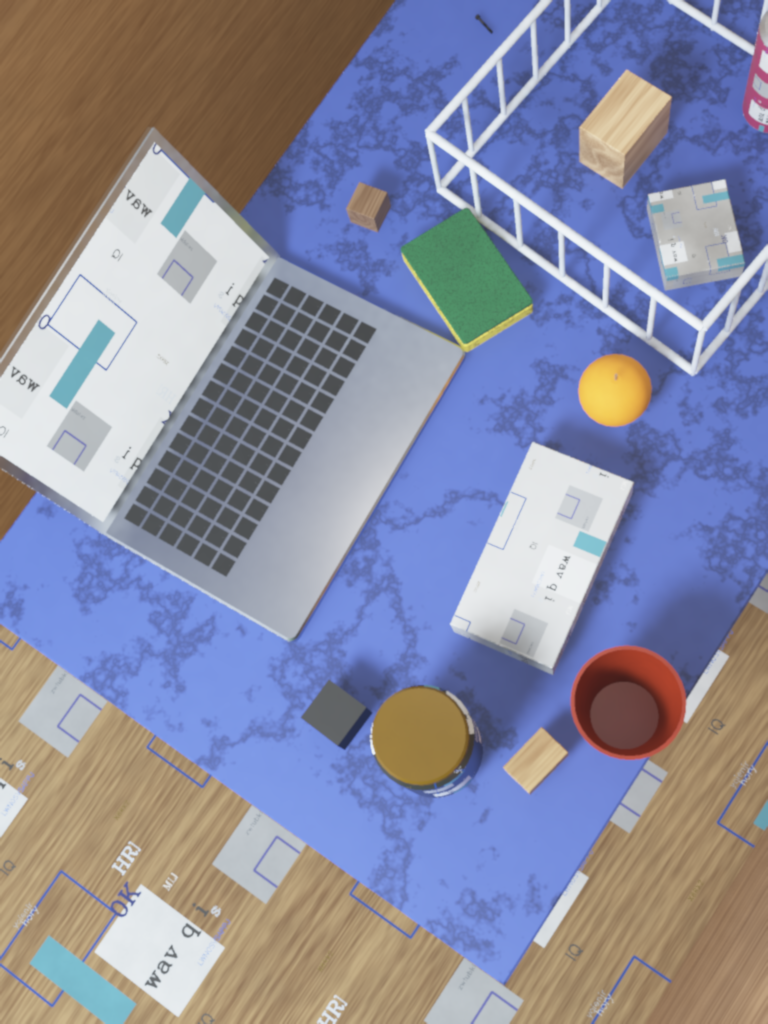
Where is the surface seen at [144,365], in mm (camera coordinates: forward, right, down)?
(1242, -211, -129)

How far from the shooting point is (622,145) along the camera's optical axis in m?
1.241

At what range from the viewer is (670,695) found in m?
1.120

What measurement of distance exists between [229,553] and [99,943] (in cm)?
94.2

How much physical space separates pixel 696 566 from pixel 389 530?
26.7 cm

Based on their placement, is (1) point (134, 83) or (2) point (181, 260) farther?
(1) point (134, 83)

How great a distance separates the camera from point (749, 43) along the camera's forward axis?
131.0cm

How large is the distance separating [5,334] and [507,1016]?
108.3 cm

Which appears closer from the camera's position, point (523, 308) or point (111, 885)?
point (523, 308)

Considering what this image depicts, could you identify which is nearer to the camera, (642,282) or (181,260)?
(642,282)

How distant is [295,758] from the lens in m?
1.206

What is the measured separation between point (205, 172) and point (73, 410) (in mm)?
676

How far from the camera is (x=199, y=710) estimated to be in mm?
1228

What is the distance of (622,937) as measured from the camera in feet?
6.131

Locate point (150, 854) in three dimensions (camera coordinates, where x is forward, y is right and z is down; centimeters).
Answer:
(197.9, -32.8, 48.1)

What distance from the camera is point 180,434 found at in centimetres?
128.1

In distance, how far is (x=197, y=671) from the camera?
4.058 feet
